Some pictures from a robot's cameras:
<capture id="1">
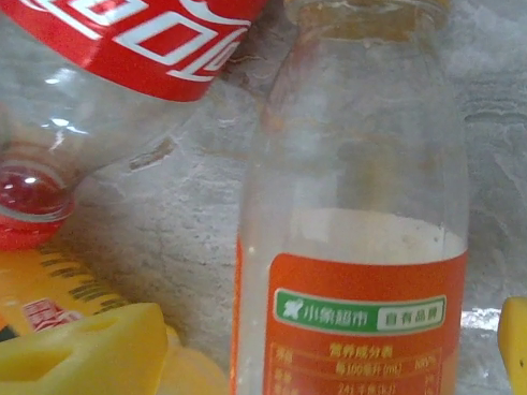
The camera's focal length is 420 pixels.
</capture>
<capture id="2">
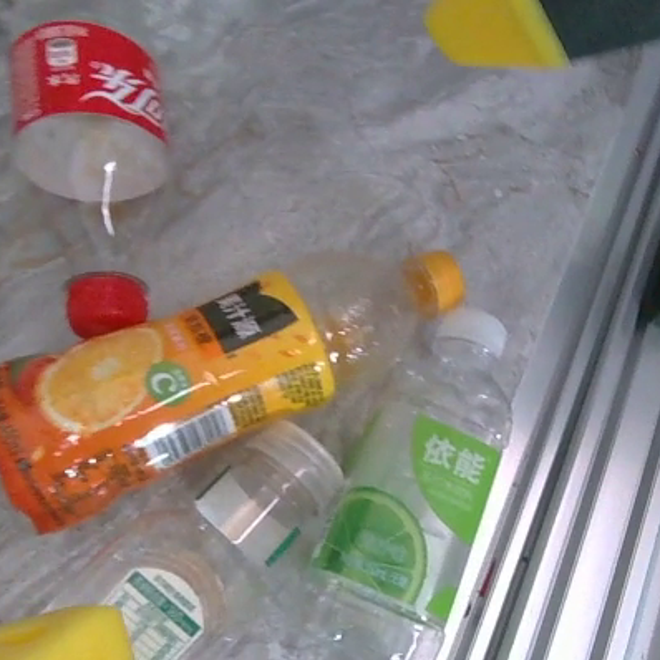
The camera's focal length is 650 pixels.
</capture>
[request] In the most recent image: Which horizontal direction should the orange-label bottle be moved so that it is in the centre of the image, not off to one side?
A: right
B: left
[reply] A
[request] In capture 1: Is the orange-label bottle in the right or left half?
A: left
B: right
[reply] B
